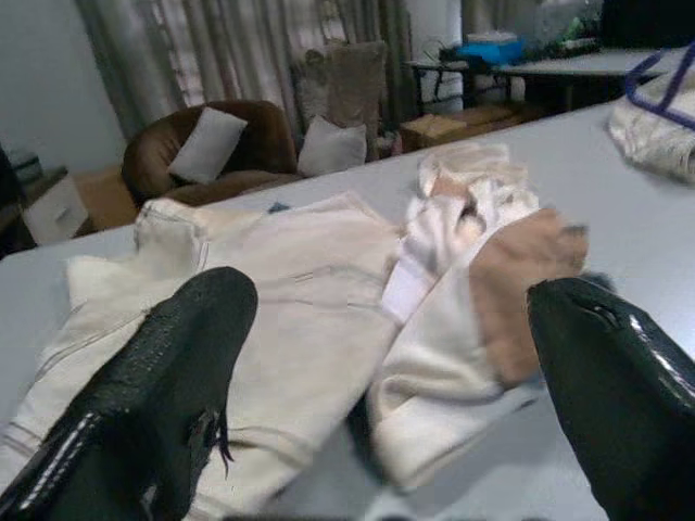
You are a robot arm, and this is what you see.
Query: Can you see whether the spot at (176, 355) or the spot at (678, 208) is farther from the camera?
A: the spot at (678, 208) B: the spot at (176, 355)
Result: A
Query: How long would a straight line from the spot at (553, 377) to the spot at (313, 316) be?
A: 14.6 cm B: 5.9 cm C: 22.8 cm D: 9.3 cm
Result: C
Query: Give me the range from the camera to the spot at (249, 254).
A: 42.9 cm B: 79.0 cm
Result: A
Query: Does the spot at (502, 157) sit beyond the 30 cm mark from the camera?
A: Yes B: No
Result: A
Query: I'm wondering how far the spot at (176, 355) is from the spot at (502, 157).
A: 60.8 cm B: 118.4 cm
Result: A
